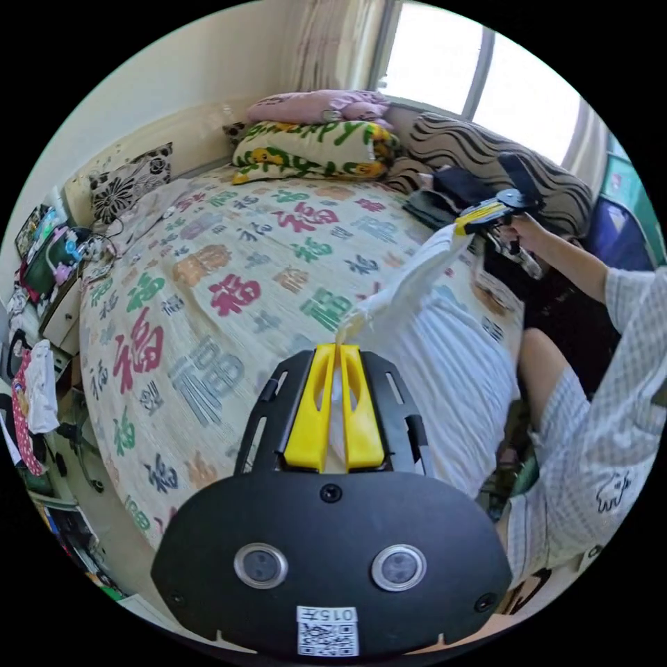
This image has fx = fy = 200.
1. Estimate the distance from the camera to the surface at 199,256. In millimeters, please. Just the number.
493
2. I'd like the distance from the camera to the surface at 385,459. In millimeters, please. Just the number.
61
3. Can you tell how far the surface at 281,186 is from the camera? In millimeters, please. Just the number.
764
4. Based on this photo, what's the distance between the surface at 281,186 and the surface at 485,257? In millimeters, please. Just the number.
946
